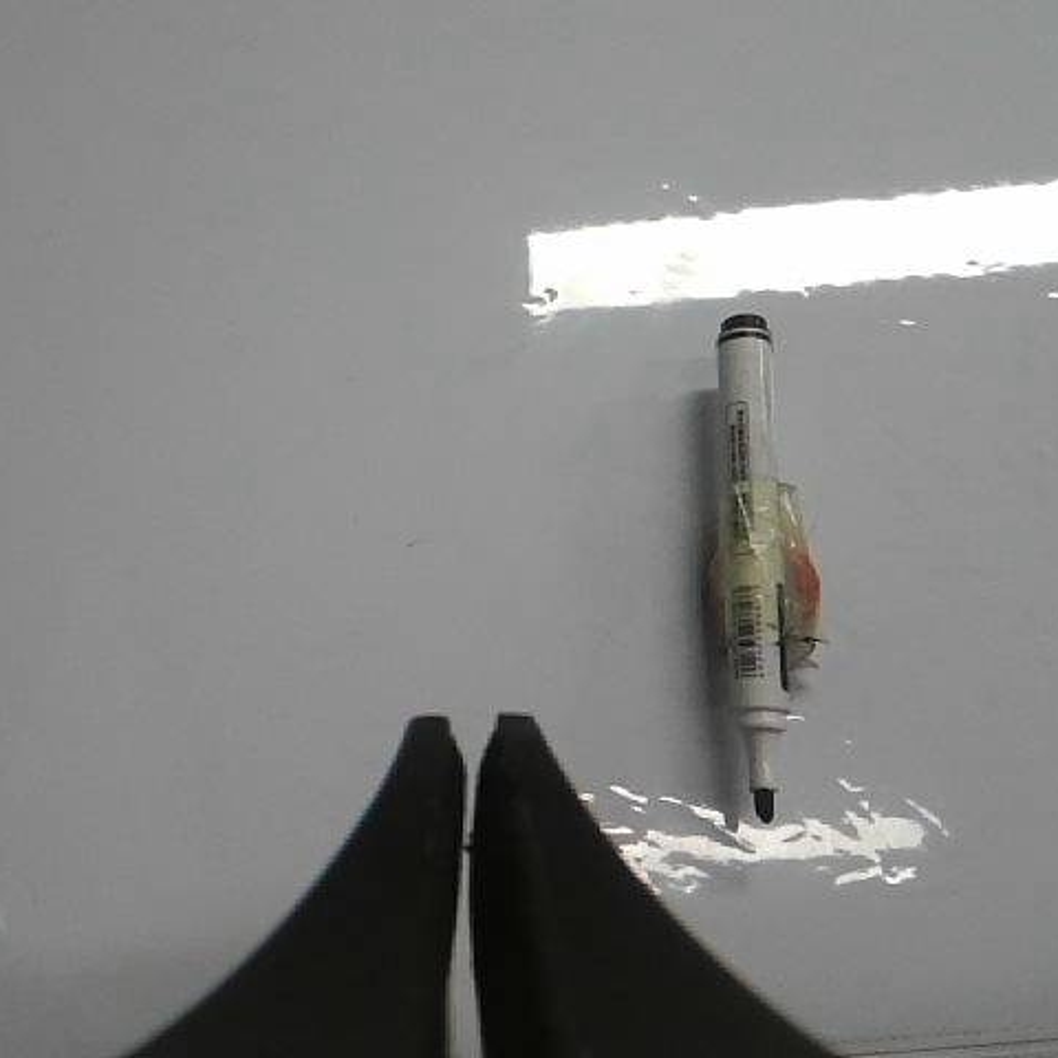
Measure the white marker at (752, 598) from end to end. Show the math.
Physical span: about 13.3 cm
Opposite edges: (747, 316), (757, 811)
Span in the image = sqrt((757 - 747)^2 + (811 - 316)^2) = 495 px
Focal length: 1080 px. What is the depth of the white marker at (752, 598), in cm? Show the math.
Depth = focal length * physical span / span in the image = 1080 * 13.3 / 495 = 29.0 cm
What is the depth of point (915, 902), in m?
0.279
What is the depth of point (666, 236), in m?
0.345
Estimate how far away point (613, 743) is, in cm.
29.3
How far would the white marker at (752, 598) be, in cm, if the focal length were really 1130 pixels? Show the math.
Depth = focal length * physical span / span in the image = 1130 * 13.3 / 495 = 30.4 cm
